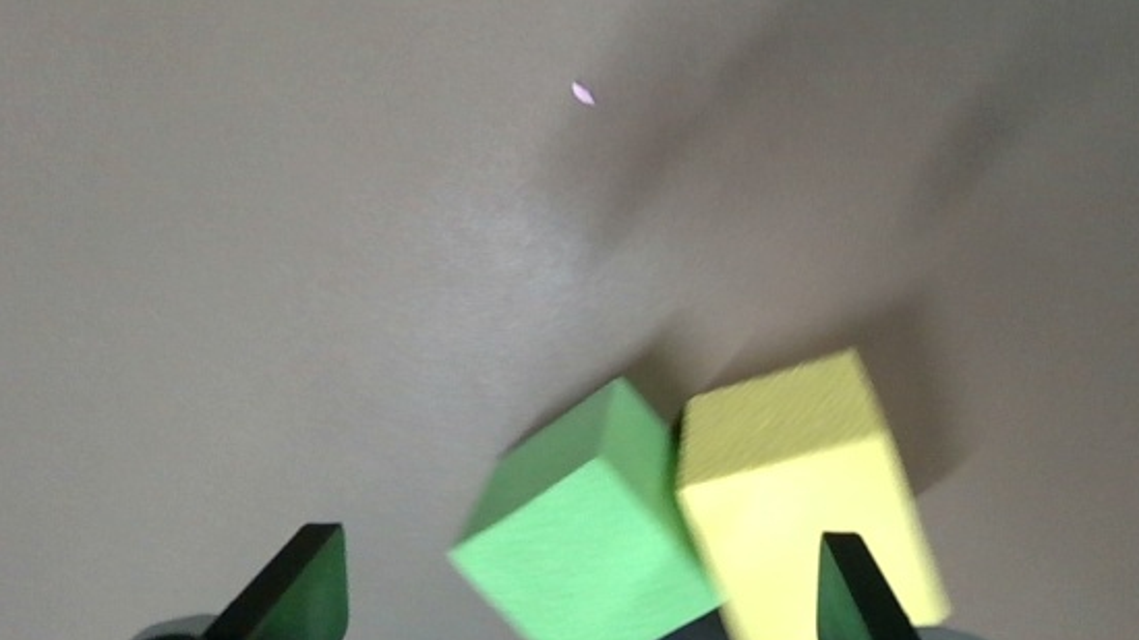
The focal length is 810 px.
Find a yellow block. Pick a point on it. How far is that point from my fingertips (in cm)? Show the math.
Where the fingertips would meet: at (583, 573), depth ≈ 16.4 cm
Yellow block: at (790, 458), depth ≈ 22.5 cm
Ahead = object depth - fingertip depth = 22.5 - 16.4 = 6.1 cm
Right of the fingertips ≈ 5.4 cm
Down from the fingertips ≈ -0.9 cm
Distance = √(ahead² + right² + down²) = √(6.1² + 5.4² + (-0.9)²) = 8.2 cm
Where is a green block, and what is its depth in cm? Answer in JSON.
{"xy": [574, 545], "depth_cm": 23.9}
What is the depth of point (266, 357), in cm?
29.5
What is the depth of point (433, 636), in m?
0.323
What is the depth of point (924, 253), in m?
0.262
